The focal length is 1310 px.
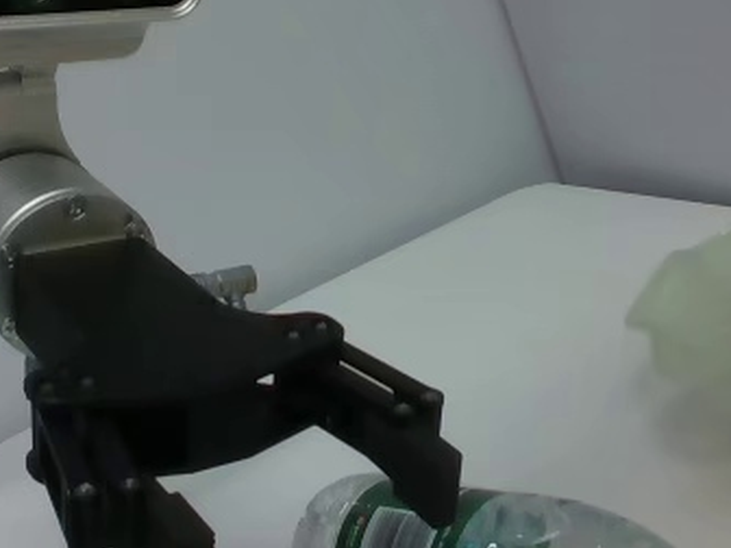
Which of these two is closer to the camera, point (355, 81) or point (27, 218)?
point (27, 218)

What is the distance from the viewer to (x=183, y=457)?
1.168 ft

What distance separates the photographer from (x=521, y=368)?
684 millimetres

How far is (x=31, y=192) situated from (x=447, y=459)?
0.16 metres

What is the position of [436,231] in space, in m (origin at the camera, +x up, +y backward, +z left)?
(0.031, -0.967, -0.052)

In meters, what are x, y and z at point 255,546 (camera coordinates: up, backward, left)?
(-0.124, -0.599, 0.050)

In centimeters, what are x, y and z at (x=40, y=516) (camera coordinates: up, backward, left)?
(-13.3, -71.9, 17.8)

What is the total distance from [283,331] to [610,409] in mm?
278

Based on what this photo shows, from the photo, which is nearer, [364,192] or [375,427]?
[375,427]

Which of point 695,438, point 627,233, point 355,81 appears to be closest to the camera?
point 695,438

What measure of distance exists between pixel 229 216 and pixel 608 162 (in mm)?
270

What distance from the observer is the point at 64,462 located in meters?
0.33

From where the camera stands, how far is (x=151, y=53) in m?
0.88

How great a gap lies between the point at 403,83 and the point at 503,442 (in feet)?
1.34

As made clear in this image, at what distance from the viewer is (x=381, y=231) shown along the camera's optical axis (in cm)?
97.4

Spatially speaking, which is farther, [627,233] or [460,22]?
[460,22]

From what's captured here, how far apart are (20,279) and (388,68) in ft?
1.95

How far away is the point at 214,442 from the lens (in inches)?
14.07

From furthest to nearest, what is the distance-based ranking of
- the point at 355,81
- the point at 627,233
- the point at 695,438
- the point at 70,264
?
the point at 355,81 > the point at 627,233 > the point at 695,438 > the point at 70,264

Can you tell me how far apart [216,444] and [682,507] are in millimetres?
224

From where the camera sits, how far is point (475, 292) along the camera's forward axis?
2.673ft

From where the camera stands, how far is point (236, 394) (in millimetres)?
353

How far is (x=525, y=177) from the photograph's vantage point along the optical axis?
1.01 metres
